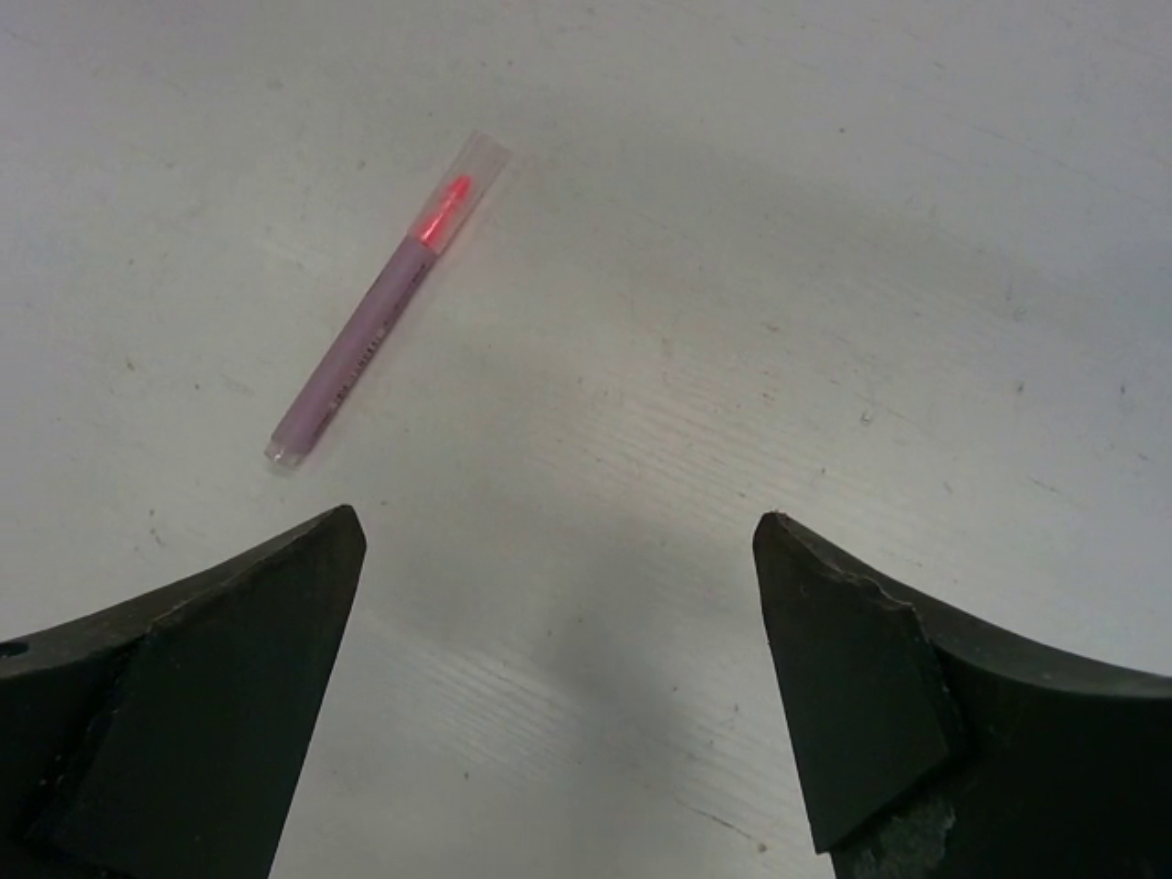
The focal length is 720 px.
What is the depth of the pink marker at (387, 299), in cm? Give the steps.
Real size ≈ 12.4 cm
Opposite edges: (279, 462), (493, 141)
Apparent size = √((493 - 279)² + (462 - 141)²) = 386 px
Distance from the camera = focal length · real size / apparent size = 720 · 12.4 / 386 = 23.1 cm
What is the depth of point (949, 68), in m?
0.226
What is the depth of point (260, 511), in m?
0.226
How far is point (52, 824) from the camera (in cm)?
6.7
